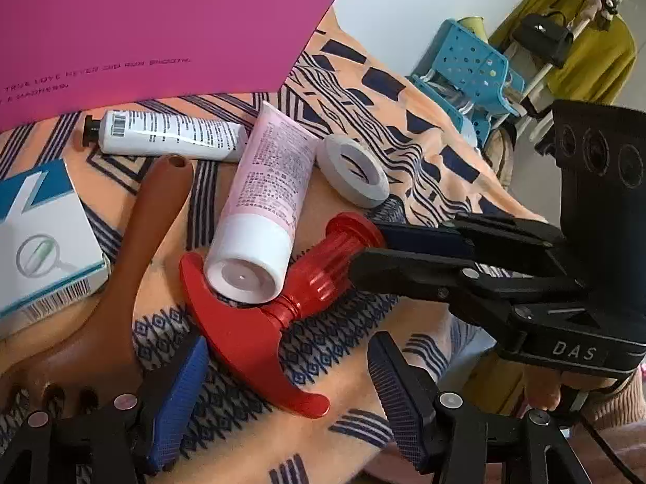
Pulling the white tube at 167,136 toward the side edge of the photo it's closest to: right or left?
Left
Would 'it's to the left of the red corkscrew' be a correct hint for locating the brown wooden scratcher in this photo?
Yes
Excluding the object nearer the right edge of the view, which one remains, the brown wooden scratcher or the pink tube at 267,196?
The brown wooden scratcher
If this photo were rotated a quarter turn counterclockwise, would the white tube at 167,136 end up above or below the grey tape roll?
Below
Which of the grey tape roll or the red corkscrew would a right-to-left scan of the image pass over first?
The grey tape roll
